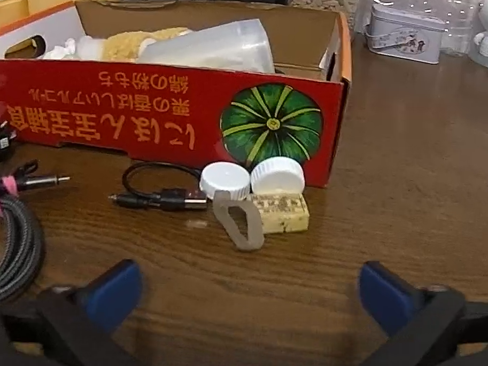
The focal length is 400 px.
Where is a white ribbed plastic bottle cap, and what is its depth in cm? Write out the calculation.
Pixel: (276, 175)
Edges: (250, 175), (303, 174)
Size in pixels = √((303 − 250)² + (175 − 174)²) = 53 px
Real size ≈ 2.9 cm
Distance = focal length × real size / size in pixels = 400 × 2.9 / 53 = 21.9 cm
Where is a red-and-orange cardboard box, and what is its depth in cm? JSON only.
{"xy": [196, 117], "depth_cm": 22.9}
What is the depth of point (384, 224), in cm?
21.8
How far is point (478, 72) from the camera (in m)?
0.500
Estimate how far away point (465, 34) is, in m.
0.554
